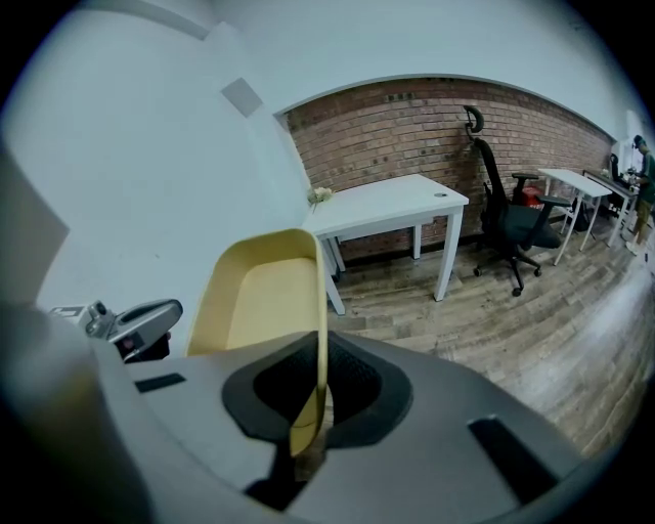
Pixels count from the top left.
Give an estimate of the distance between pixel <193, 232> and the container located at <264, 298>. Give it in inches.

18.2 in

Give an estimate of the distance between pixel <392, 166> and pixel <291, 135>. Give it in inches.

30.2 in

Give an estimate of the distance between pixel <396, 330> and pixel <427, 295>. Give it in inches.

14.6 in

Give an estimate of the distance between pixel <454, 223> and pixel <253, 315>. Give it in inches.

34.2 in

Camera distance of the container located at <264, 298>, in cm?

15.8 cm

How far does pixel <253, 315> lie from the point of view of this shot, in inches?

6.0 in

